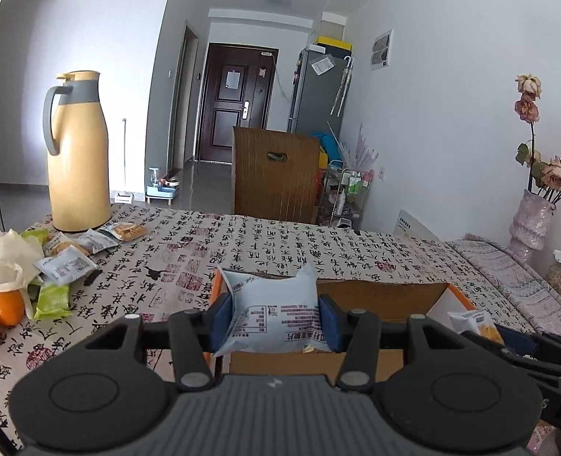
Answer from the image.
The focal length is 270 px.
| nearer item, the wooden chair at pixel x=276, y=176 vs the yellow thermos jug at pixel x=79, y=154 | the yellow thermos jug |
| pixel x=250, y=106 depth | 431 cm |
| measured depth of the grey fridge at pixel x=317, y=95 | 274 cm |
